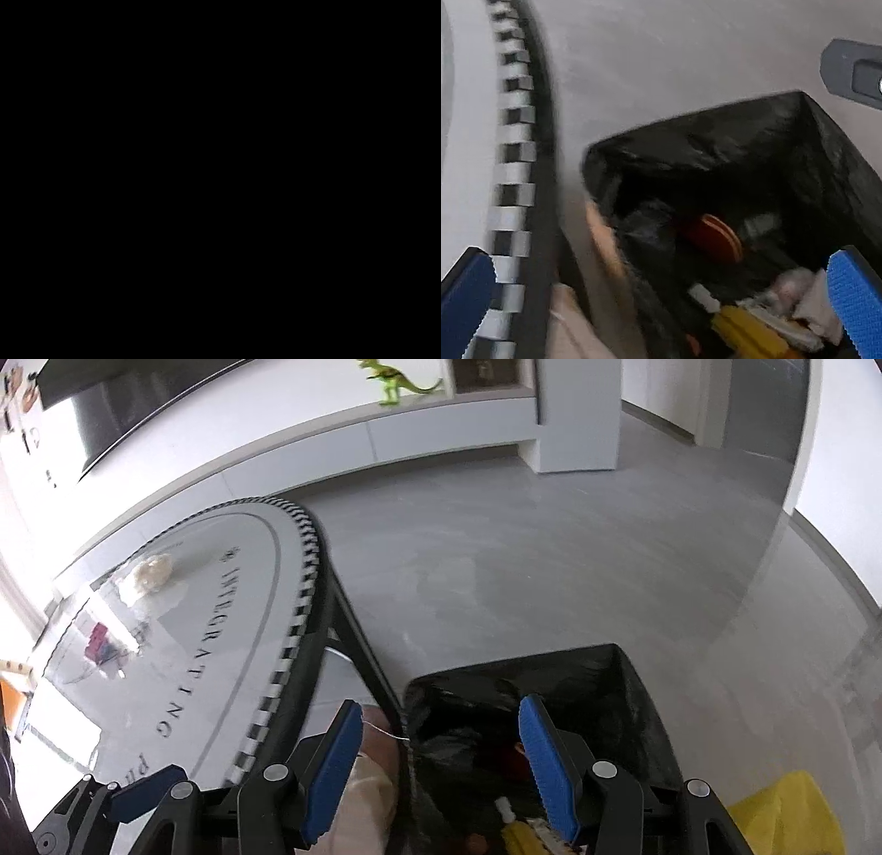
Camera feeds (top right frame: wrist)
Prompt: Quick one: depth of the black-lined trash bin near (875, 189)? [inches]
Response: about 18.0 inches

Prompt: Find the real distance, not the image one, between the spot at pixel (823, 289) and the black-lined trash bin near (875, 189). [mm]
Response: about 160 millimeters

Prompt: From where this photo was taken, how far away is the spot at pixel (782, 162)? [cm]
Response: about 54.5 centimeters

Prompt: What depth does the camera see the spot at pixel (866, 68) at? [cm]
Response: about 10.3 centimeters

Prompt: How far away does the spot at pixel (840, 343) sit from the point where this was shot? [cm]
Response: about 49.7 centimeters

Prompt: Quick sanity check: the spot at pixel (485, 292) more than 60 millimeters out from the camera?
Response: yep

